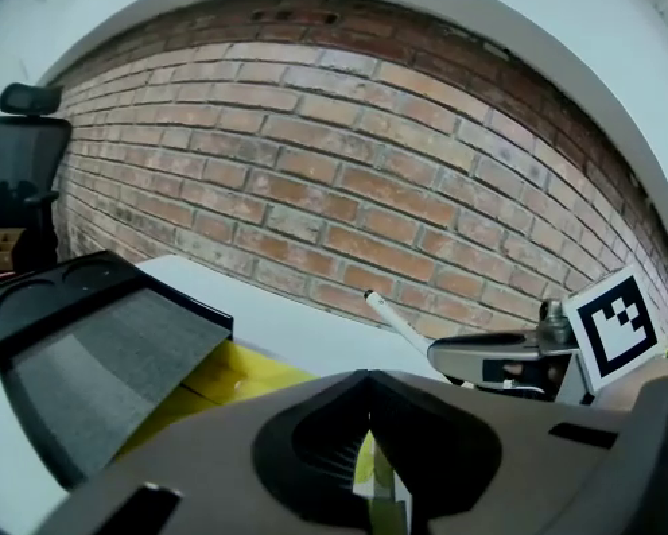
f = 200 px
(1) What's the depth to the spot at (228, 194)? A rough figure will do. Spell it out.
Solution: Four hundred twelve millimetres.
(2) Tell me which of the spot at (240, 337) and the spot at (391, 142) is more distant from the lens.
Solution: The spot at (391, 142).
(3) What's the z-distance of the spot at (249, 299) from the camera? A rough figure will do. Spell it out.
Solution: Three hundred ninety-seven millimetres.
(4) distance from camera to the spot at (461, 376)? A rough figure will do. Spell it out.
Solution: One hundred forty-four millimetres.
(5) Find the distance between the spot at (216, 291) and the camera. A rough figure will do. Spell it out.
Solution: Three hundred eighty-three millimetres.
(6) What's the distance to the spot at (397, 270) from the camera position? A rough figure will do. Spell it out.
Solution: Three hundred ninety-three millimetres.
